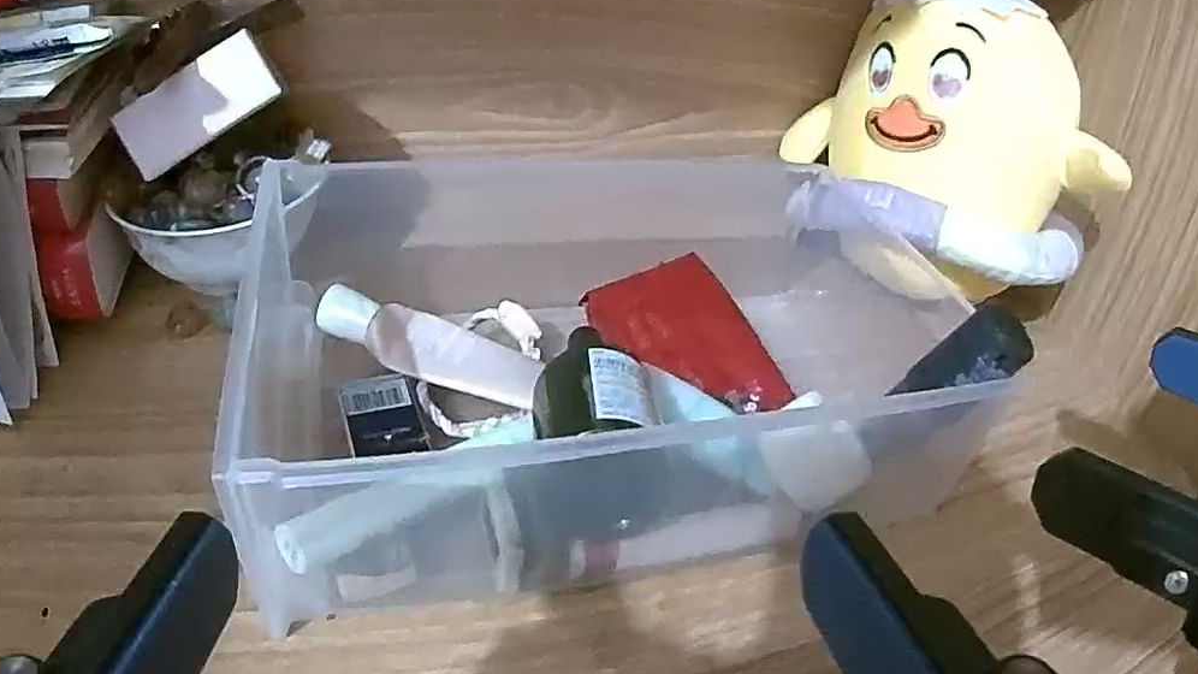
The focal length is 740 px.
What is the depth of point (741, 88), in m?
0.420
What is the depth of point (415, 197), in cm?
29.8
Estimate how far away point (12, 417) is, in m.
0.259
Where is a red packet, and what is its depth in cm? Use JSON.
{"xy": [671, 313], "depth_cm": 30.1}
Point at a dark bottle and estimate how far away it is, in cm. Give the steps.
Pixel: (591, 389)
Edges: (537, 385), (645, 373)
Size in pixels = √((645 − 537)² + (385 − 373)²) = 109 px
Actual size ≈ 3.5 cm
Depth = focal length × actual size / size in pixels = 740 × 3.5 / 109 = 23.8 cm
